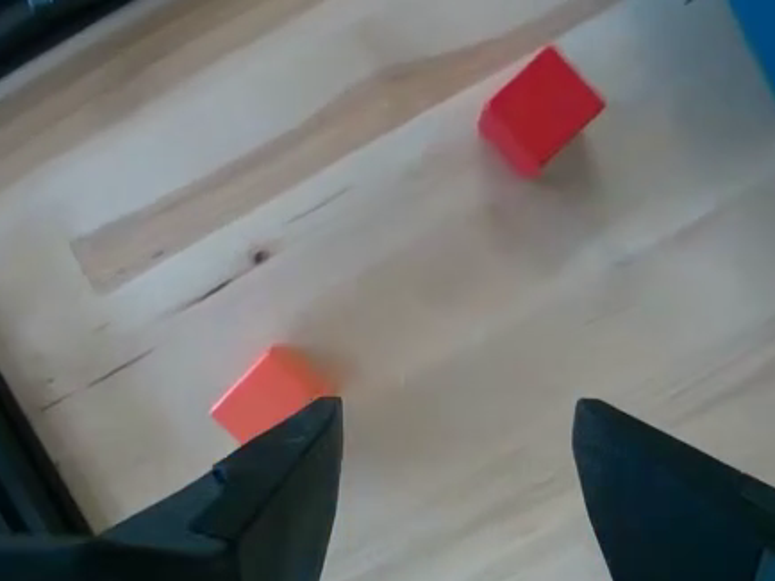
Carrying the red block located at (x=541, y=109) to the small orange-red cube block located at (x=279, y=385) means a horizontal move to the left in the frame.
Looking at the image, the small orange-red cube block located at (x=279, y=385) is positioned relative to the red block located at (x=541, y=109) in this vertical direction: down.
